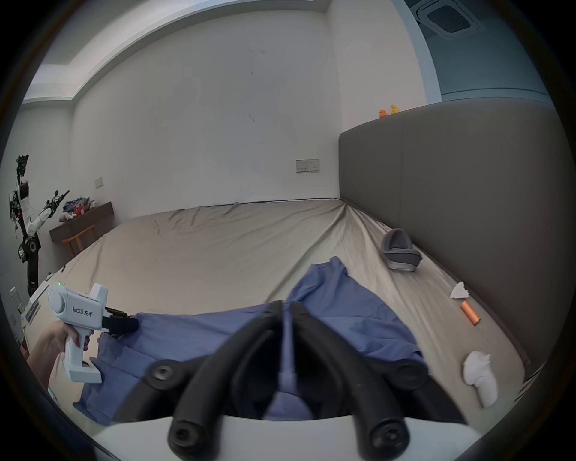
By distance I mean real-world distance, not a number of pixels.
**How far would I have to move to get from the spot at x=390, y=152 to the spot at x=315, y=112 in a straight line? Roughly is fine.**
around 77 centimetres

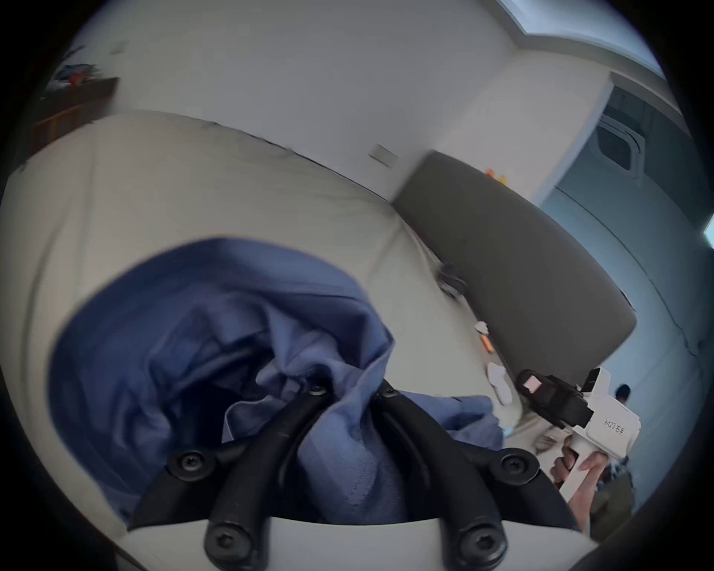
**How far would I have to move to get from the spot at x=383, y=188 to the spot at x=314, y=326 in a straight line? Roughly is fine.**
around 147 centimetres

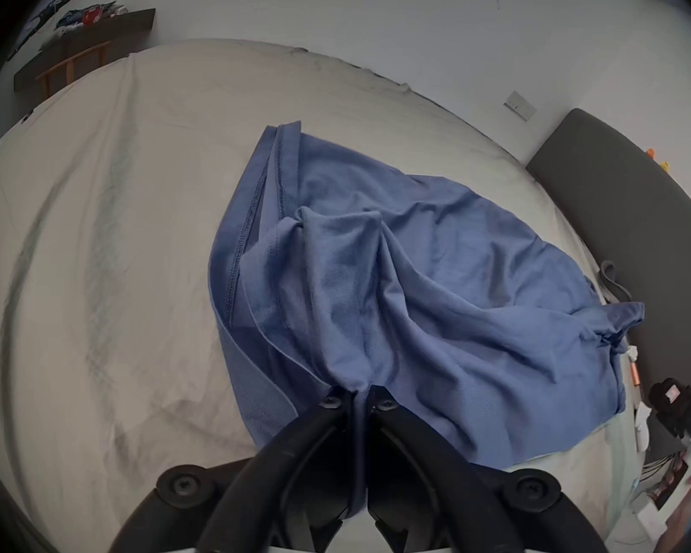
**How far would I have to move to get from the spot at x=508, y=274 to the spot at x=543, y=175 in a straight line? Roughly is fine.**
around 119 centimetres

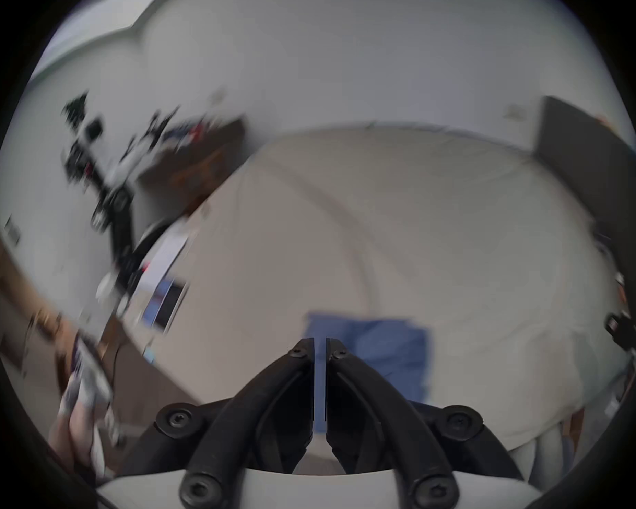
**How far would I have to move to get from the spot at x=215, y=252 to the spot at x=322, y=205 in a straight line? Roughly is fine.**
around 36 centimetres

